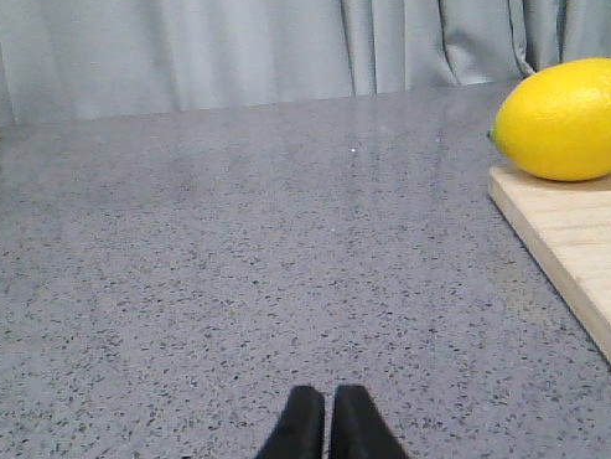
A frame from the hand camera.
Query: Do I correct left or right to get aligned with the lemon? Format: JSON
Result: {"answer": "right"}
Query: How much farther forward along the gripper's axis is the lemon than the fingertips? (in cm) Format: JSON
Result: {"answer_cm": 22.5}
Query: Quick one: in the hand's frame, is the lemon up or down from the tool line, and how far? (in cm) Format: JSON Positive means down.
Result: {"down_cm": -2.6}
